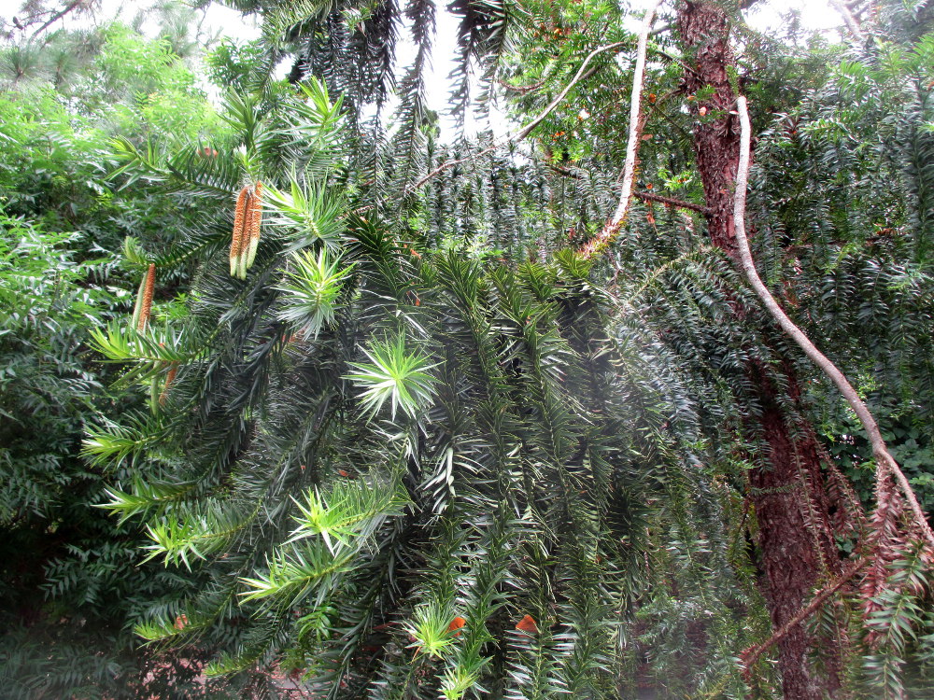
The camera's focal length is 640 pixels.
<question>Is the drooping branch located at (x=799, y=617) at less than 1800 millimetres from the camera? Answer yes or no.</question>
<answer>Yes.</answer>
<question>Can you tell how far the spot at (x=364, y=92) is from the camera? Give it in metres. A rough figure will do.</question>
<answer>1.10 metres.</answer>
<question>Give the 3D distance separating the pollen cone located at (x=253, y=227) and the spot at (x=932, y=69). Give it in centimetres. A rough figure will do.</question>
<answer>About 98 centimetres, straight-line.</answer>
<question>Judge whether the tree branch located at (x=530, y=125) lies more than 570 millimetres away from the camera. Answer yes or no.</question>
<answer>Yes.</answer>
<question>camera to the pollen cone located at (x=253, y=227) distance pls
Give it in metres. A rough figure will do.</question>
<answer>Roughly 0.74 metres.</answer>
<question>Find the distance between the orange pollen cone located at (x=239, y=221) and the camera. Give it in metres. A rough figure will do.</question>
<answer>0.75 metres, roughly.</answer>
